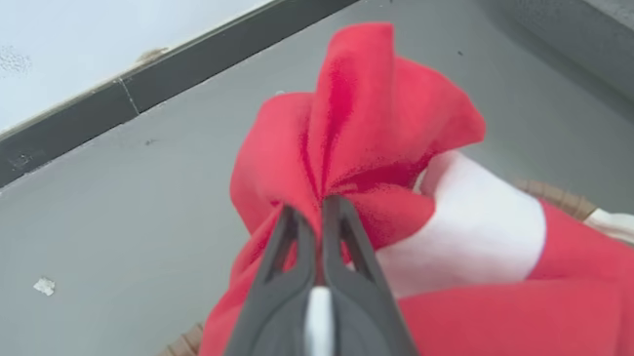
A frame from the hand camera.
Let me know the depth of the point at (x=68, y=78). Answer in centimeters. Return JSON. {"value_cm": 37.0}
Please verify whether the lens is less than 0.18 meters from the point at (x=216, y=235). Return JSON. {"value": false}
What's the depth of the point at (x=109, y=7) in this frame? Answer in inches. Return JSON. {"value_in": 13.7}
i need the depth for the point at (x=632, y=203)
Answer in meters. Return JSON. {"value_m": 0.372}
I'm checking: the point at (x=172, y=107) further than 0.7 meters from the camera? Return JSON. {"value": false}
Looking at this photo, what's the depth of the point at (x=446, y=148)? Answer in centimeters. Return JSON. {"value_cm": 12.4}
